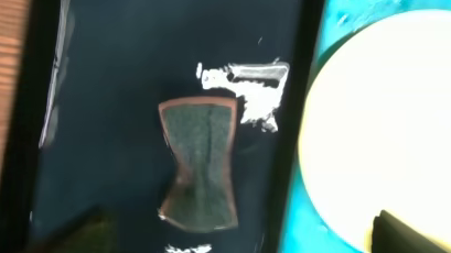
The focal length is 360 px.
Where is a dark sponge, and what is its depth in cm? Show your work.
Location: (200, 163)
Endpoints: (198, 97), (198, 232)
Apparent size = 232 - 97 = 135 px
Actual size: about 9.7 cm
Depth = focal length * actual size / apparent size = 360 * 9.7 / 135 = 25.9 cm
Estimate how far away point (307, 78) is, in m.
0.25
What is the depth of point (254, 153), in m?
0.27
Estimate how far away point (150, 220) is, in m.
0.27
